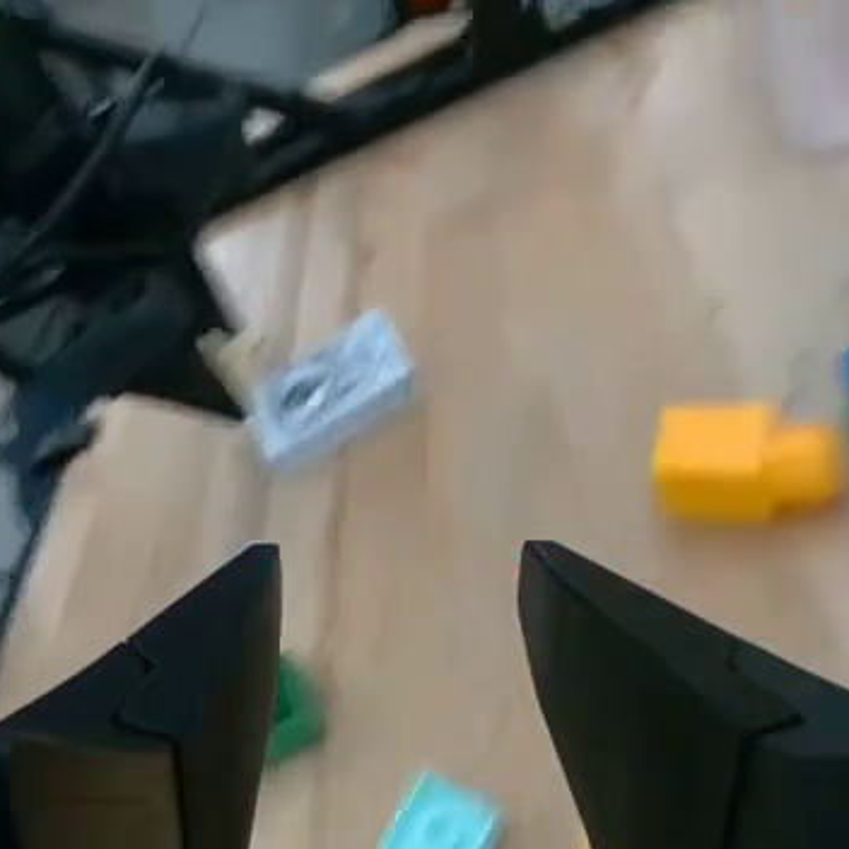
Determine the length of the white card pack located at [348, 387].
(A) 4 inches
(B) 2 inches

A

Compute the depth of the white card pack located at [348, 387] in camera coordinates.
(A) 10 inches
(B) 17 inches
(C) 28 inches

B

